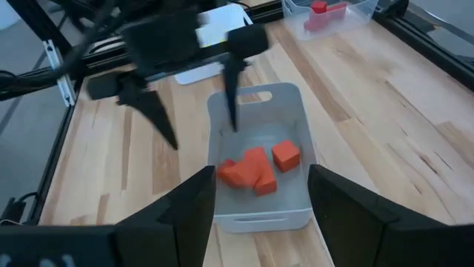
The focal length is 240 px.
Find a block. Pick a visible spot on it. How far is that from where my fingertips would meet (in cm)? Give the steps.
Where the fingertips would meet: at (263, 175), depth ≈ 10.9 cm
Block: at (285, 152), depth ≈ 33.3 cm
Forward = object depth − fingertip depth = 33.3 − 10.9 = 22.4 cm
Right of the fingertips ≈ 5.2 cm
Down from the fingertips ≈ 0.6 cm
Distance = √(forward² + right² + down²) = √(22.4² + 5.2² + 0.6²) = 23.0 cm
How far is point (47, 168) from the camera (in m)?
0.43
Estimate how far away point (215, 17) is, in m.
0.57
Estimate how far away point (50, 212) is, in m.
0.38
